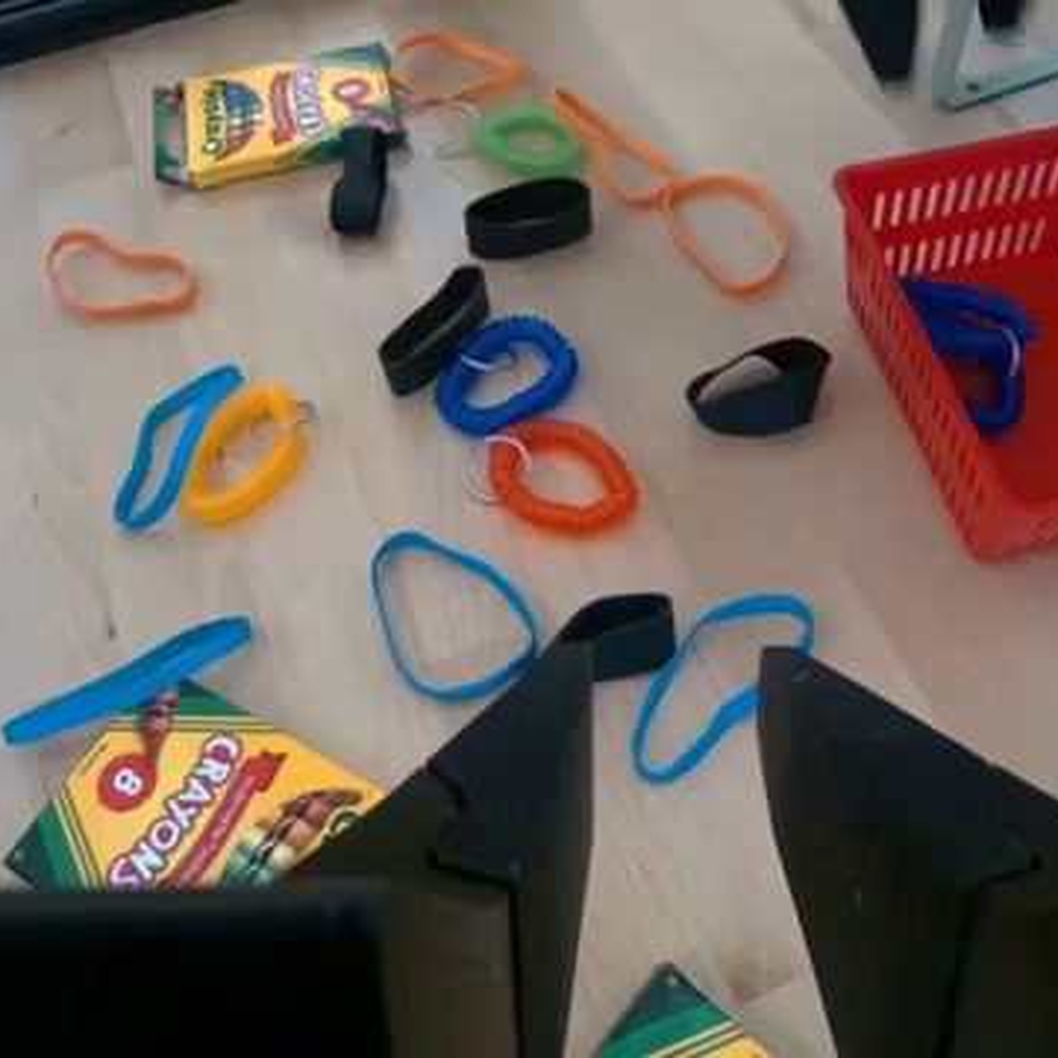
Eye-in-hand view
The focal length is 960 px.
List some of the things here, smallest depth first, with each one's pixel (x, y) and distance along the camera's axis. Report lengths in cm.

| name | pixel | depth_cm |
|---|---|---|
| yellow crayon box | [186, 789] | 28.4 |
| black wristband | [624, 636] | 29.6 |
| blue rubber band | [742, 703] | 29.9 |
| blue rubber band | [192, 650] | 31.0 |
| orange rubber band | [618, 501] | 33.5 |
| black wristband | [786, 404] | 34.4 |
| blue coil keychain | [965, 324] | 35.5 |
| black wristband | [427, 342] | 36.1 |
| orange rubber band | [248, 404] | 36.2 |
| blue rubber band | [459, 377] | 36.5 |
| blue rubber band | [207, 392] | 37.1 |
| black wristband | [527, 218] | 39.4 |
| black wristband | [357, 201] | 40.6 |
| orange rubber band | [601, 136] | 44.2 |
| yellow crayon box | [277, 116] | 44.5 |

